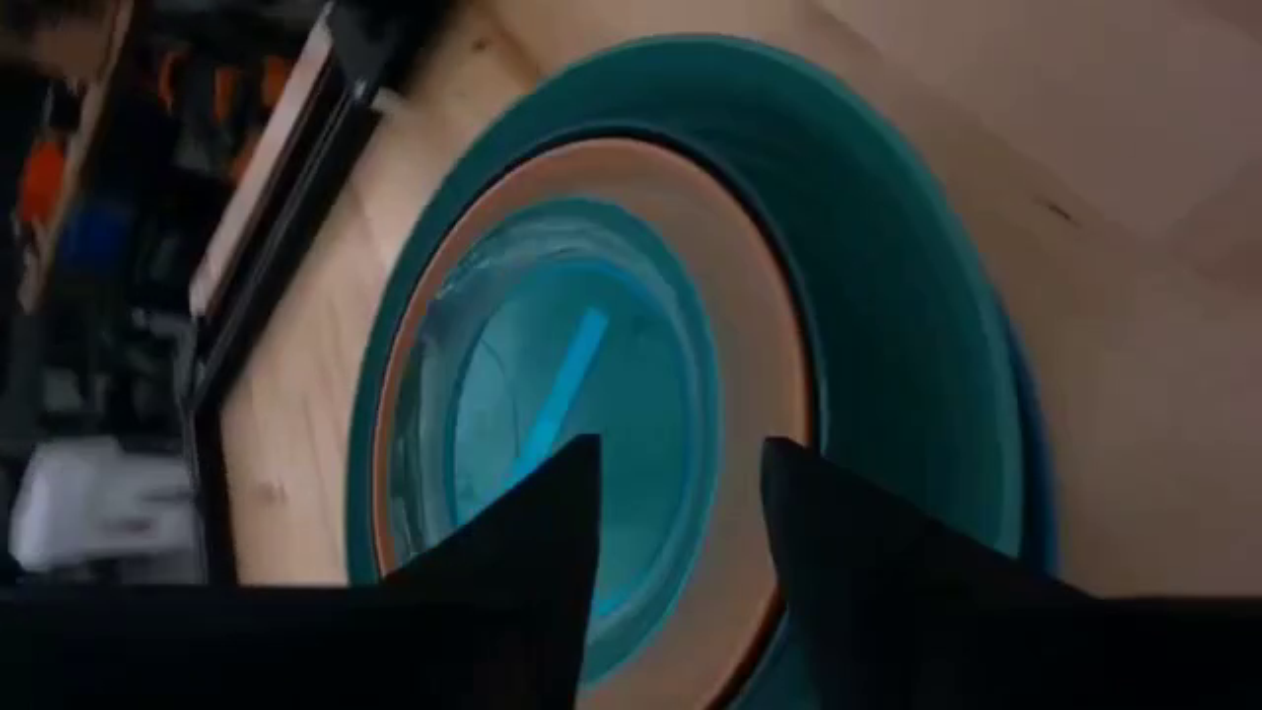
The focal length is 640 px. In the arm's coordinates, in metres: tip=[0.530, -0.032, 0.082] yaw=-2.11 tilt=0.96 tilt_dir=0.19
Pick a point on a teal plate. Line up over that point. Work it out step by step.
Teal plate: at (890, 296)
Where the gripper would land: (900, 504)
Offset right in the picture ≈ 0.018 m
Offset up in the picture ≈ 0.041 m
Picture right, in the arm's axes = (cos(yaw), sin(yaw)) = (cos(-2.11), sin(-2.11)) = (-0.513, -0.858)
Picture up, in the arm's axes = (-sin(yaw), cos(yaw)) = (0.858, -0.513)
Move = offset right × picture right + offset up × picture up = 0.018 × (-0.513, -0.858) + 0.041 × (0.858, -0.513) = (0.026, -0.036) m
New position = tip + move = (0.530, -0.032) + (0.026, -0.036) = (0.556, -0.068) m
Length of the move = √(0.026² + (-0.036)²) = 0.044 m
Already lined up (within 0.02 m)? 0.044 ≥ 0.02, so no
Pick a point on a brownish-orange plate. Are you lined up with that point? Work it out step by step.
Brownish-orange plate: at (760, 338)
Where the gripper would land: (900, 504)
Offset right in the picture ≈ -0.012 m
Offset up in the picture ≈ 0.038 m
Picture right, in the arm's axes = (cos(yaw), sin(yaw)) = (cos(-2.11), sin(-2.11)) = (-0.513, -0.858)
Picture up, in the arm's axes = (-sin(yaw), cos(yaw)) = (0.858, -0.513)
Move = offset right × picture right + offset up × picture up = -0.012 × (-0.513, -0.858) + 0.038 × (0.858, -0.513) = (0.039, -0.009) m
New position = tip + move = (0.530, -0.032) + (0.039, -0.009) = (0.569, -0.041) m
Length of the move = √(0.039² + (-0.009)²) = 0.040 m
Lined up (within 0.02 m)? 0.040 ≥ 0.02, so no
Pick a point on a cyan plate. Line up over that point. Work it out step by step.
Cyan plate: at (572, 395)
Where the gripper would land: (900, 504)
Offset right in the picture ≈ -0.095 m
Offset up in the picture ≈ 0.041 m
Picture right, in the arm's axes = (cos(yaw), sin(yaw)) = (cos(-2.11), sin(-2.11)) = (-0.513, -0.858)
Picture up, in the arm's axes = (-sin(yaw), cos(yaw)) = (0.858, -0.513)
Move = offset right × picture right + offset up × picture up = -0.095 × (-0.513, -0.858) + 0.041 × (0.858, -0.513) = (0.084, 0.060) m
New position = tip + move = (0.530, -0.032) + (0.084, 0.060) = (0.614, 0.028) m
Length of the move = √(0.084² + 0.060²) = 0.103 m
Already lined up (within 0.02 m)? 0.103 ≥ 0.02, so no
